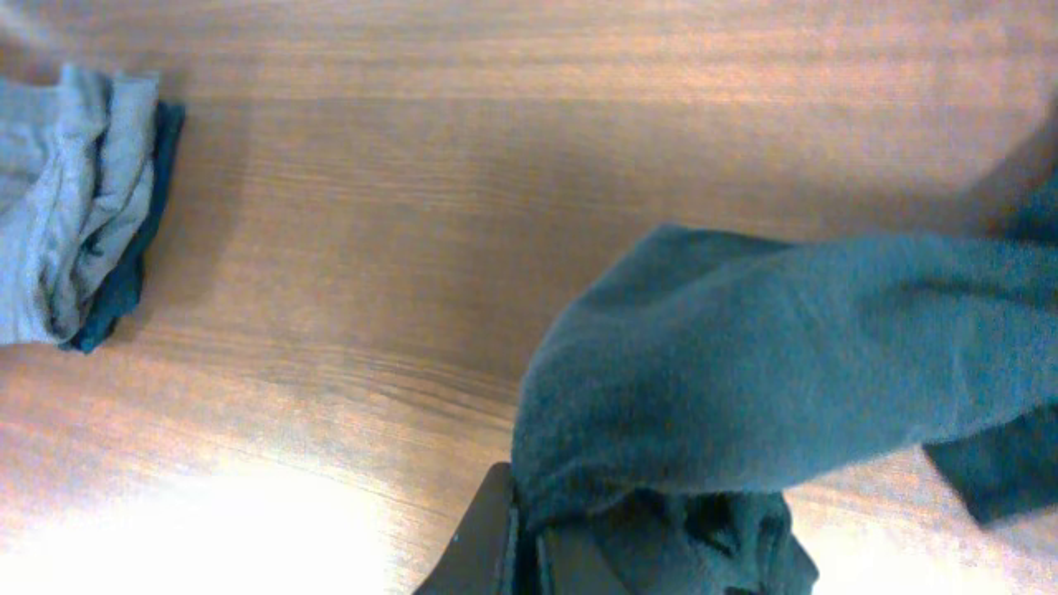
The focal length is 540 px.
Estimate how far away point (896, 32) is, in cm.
38.5
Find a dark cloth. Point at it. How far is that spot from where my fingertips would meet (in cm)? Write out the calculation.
Where the fingertips would meet: at (523, 493), depth ~ 9.5 cm
Dark cloth: at (116, 299), depth ~ 50.2 cm
Ahead = object depth - fingertip depth = 50.2 - 9.5 = 40.7 cm
Right of the fingertips ~ -38.6 cm
Down from the fingertips ~ -3.2 cm
Total distance = sqrt(ahead**2 + right**2 + down**2) = sqrt(40.7**2 + (-38.6)**2 + (-3.2)**2) = 56.2 cm
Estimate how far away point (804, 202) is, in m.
0.374
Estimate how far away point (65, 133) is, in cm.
47.7
